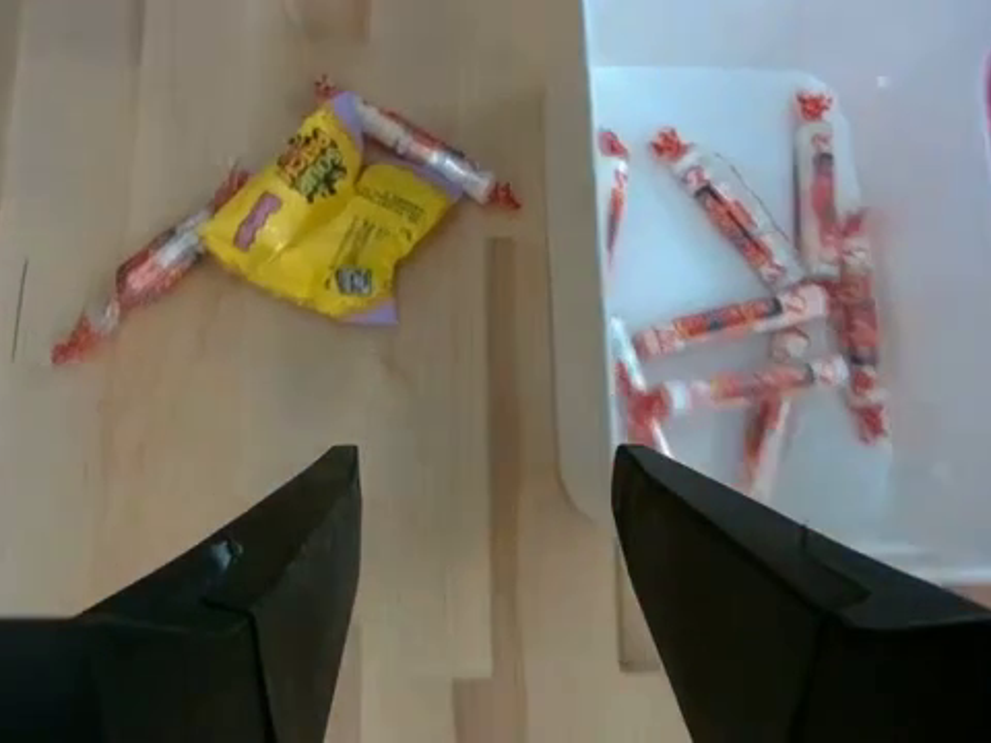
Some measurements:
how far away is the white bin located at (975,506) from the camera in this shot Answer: The white bin located at (975,506) sits about 7.7 inches away.
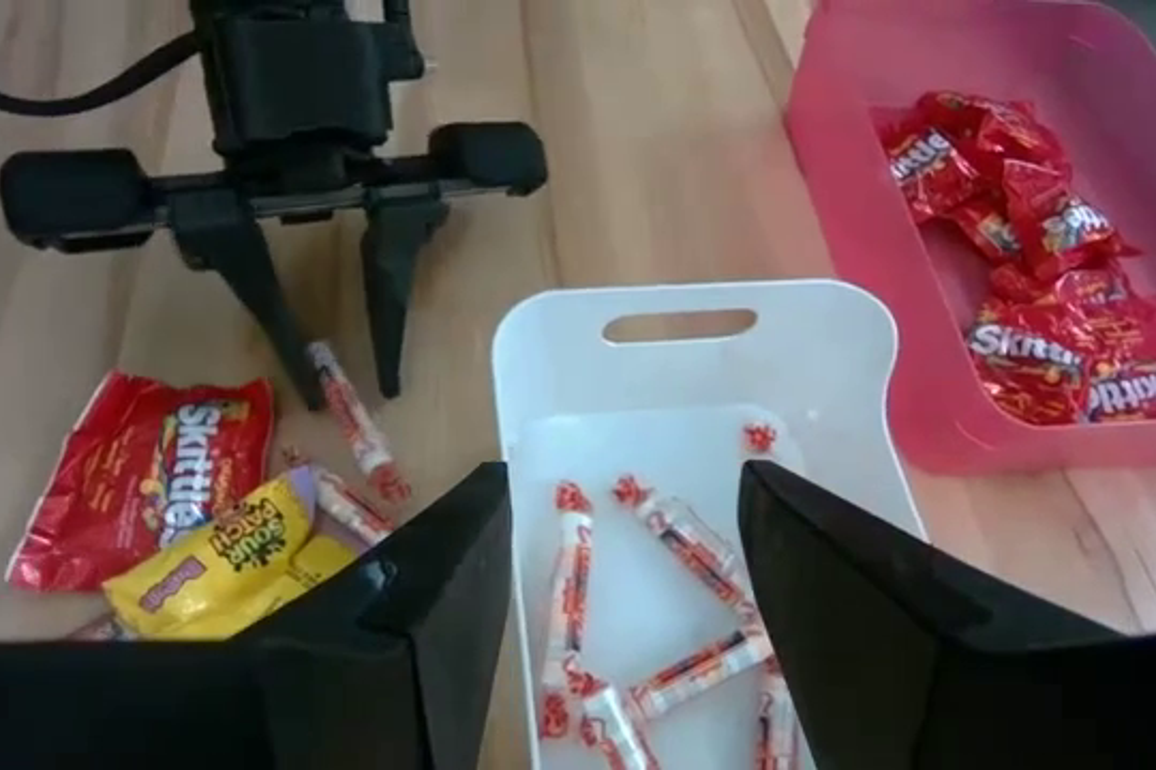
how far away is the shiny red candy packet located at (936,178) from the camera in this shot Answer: The shiny red candy packet located at (936,178) sits about 14.4 inches away.
